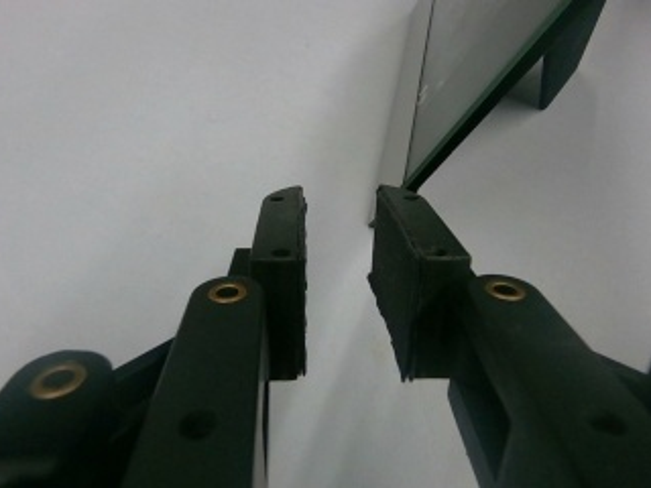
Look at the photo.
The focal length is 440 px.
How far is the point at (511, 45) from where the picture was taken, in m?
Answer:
0.112 m
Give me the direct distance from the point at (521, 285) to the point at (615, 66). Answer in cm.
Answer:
24.6 cm
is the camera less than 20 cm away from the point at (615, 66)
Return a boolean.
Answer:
False
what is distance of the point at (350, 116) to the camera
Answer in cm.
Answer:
20.8 cm
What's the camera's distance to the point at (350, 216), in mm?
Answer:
177 mm
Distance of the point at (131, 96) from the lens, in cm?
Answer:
19.9 cm
